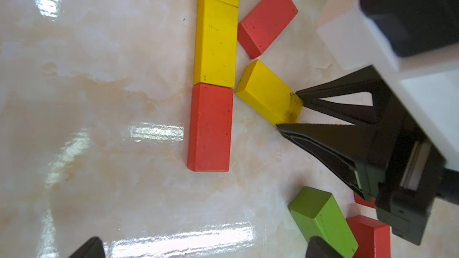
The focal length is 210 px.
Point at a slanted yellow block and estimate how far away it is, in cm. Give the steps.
Location: (263, 91)
Edge pixels: (244, 74), (298, 118)
Size in the image = √((298 - 244)² + (118 - 74)²) = 70 px
Physical size ≈ 6.2 cm
Depth = focal length · physical size / size in the image = 210 · 6.2 / 70 = 18.6 cm
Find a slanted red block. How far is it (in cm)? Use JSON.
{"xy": [371, 257], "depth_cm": 20.7}
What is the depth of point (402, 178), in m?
0.105
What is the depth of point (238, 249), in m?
0.180
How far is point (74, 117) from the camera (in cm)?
13.3
